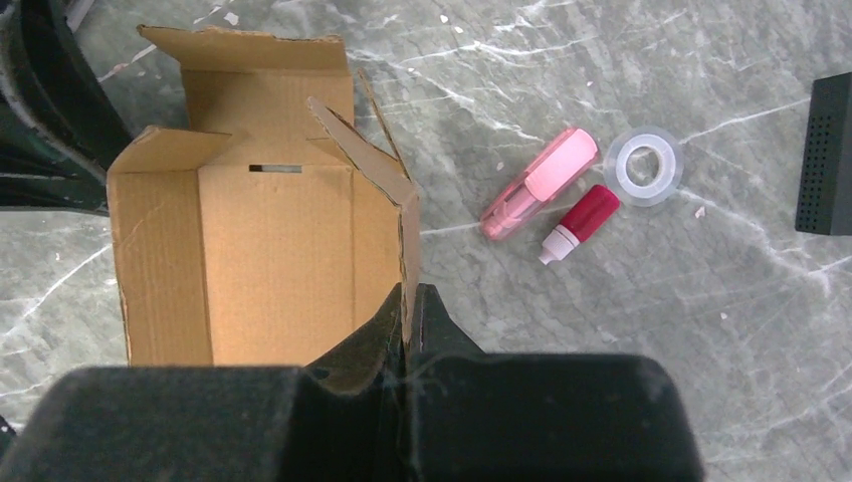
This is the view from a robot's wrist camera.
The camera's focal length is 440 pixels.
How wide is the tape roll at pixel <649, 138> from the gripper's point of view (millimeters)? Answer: About 51 mm, judging by the image.
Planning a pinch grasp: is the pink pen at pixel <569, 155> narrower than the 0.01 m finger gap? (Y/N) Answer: N
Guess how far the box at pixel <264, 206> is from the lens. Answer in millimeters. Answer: Roughly 257 mm.
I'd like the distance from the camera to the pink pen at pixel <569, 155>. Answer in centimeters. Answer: Maybe 26.2 cm.
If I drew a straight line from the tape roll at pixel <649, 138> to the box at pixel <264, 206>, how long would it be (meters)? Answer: My estimate is 0.240 m.
